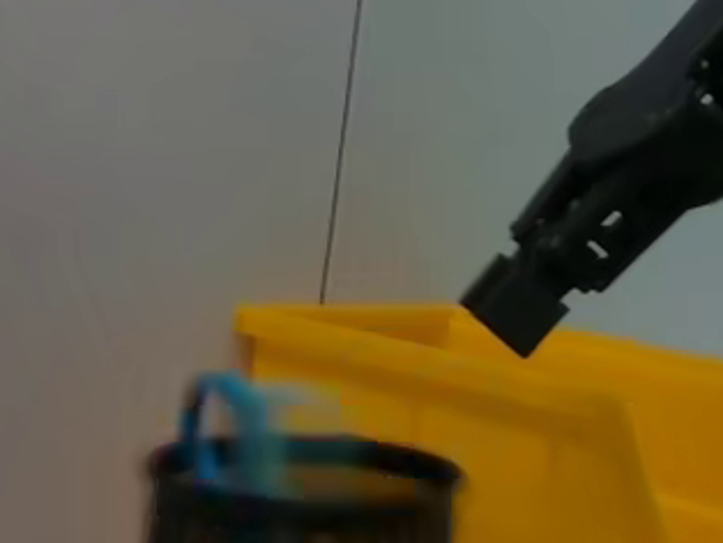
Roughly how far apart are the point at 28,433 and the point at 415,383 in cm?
13.3

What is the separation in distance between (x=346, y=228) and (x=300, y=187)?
3.2 cm

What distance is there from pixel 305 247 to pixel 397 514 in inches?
10.28

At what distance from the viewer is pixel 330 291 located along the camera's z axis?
23.17 inches

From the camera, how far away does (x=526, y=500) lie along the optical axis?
46.0cm

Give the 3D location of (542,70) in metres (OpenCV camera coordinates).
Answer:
(0.087, -0.097, 0.668)

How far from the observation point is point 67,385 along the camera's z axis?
503 millimetres

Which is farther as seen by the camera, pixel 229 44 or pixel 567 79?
pixel 567 79

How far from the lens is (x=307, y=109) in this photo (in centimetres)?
56.4

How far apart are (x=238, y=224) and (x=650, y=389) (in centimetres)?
17.9

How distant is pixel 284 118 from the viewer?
0.56m

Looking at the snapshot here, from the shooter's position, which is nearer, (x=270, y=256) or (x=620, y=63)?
(x=270, y=256)

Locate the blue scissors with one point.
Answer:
(240, 419)

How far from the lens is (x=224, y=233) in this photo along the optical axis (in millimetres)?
543

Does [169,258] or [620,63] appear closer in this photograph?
[169,258]

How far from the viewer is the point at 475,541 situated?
18.77 inches

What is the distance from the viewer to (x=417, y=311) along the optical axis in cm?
61.9

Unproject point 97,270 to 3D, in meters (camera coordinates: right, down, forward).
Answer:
(-0.092, -0.001, 0.505)
